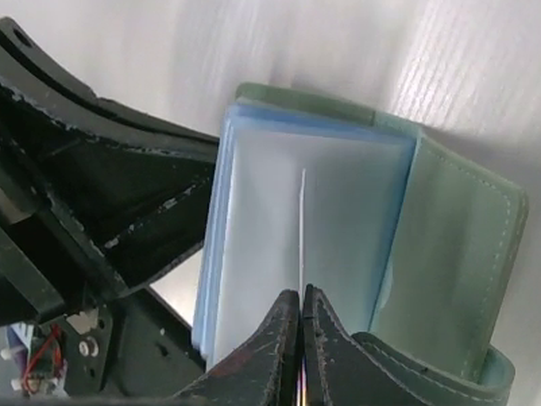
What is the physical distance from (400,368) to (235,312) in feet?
0.208

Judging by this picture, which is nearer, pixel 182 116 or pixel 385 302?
pixel 385 302

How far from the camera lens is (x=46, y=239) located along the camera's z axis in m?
0.193

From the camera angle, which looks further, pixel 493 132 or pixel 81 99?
pixel 81 99

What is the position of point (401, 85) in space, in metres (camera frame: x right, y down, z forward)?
(0.049, -0.043, 0.195)

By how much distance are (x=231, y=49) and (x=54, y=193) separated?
0.111 meters

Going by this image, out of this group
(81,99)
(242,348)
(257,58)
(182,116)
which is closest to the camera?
(242,348)

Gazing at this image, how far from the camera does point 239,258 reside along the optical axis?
179 mm

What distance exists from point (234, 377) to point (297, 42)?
0.172 m

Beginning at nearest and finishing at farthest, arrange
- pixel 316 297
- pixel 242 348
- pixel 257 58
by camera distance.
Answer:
pixel 242 348 → pixel 316 297 → pixel 257 58

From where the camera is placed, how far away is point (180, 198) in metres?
0.207

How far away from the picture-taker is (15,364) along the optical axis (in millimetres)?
461

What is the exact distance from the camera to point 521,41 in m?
0.164

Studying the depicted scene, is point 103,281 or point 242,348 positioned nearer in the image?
point 242,348

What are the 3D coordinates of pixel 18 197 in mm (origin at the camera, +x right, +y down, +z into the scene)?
(-81, -2, 177)

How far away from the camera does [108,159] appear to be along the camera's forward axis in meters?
0.191

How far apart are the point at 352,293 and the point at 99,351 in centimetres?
22.9

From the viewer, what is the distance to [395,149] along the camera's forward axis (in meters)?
0.177

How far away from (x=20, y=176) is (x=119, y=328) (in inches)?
7.29

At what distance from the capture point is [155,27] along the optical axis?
29.1cm

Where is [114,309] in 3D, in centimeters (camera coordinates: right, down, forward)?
(-9.7, 6.7, 33.7)

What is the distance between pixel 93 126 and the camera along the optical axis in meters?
0.187
